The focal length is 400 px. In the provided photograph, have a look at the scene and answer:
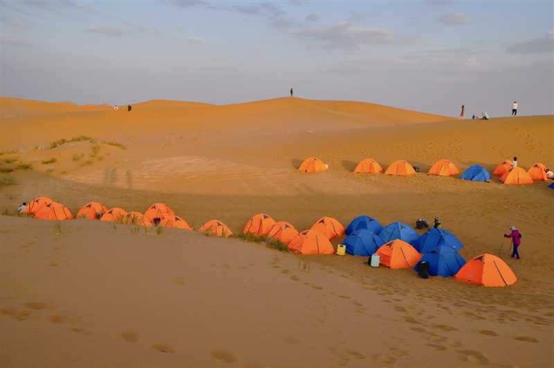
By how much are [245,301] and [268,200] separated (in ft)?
52.3

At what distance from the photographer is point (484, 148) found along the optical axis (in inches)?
1182

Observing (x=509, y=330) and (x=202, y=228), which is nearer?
(x=509, y=330)

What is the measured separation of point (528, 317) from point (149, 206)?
17413 millimetres

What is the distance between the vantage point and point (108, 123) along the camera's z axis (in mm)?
53906

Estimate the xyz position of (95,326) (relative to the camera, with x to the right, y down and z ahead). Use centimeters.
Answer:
(-188, 147, 417)

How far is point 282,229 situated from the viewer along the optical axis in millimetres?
15320

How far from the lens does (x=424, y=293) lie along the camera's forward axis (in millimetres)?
9727

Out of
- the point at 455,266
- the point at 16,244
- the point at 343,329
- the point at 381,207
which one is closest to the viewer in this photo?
the point at 343,329

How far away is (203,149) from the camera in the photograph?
34344 mm

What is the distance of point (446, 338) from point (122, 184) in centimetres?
2241

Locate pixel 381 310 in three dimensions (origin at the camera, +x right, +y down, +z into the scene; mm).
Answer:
(1819, 2200, 7027)

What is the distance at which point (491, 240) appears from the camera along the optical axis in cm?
1639

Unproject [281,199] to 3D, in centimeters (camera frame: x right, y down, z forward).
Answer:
(24, 83, 2188)

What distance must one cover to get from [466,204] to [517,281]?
28.1 feet

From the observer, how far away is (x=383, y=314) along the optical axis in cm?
670

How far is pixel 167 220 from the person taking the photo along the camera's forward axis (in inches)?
627

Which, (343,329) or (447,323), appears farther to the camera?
(447,323)

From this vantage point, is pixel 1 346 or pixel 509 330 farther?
pixel 509 330

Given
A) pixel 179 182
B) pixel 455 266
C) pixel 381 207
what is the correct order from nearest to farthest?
pixel 455 266 → pixel 381 207 → pixel 179 182

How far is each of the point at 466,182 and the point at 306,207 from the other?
10.0m

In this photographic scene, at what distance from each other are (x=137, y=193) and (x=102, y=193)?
192 cm

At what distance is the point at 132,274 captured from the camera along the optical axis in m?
5.97
